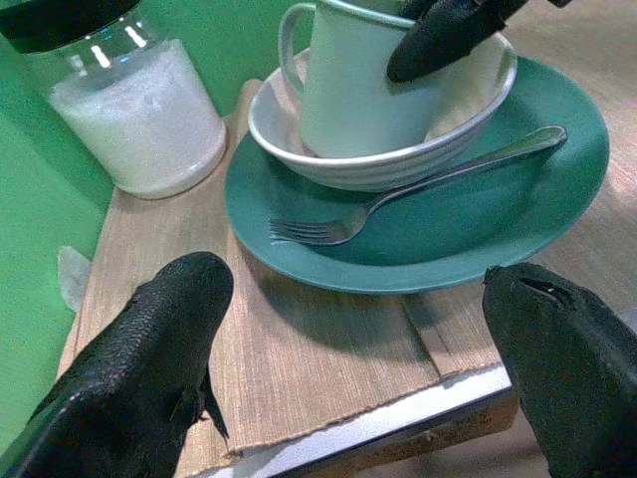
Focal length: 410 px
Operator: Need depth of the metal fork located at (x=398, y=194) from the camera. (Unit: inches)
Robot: Close to 9.9 in.
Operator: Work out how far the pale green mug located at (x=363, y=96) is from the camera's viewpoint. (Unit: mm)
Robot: Close to 212 mm.
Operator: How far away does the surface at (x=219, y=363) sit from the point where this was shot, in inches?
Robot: 8.9 in, roughly.
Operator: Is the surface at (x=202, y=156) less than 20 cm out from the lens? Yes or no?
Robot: No
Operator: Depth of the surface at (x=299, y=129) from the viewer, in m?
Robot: Roughly 0.256 m.
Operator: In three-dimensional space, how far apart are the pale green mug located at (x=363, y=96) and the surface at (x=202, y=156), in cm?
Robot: Just about 17.4 cm.
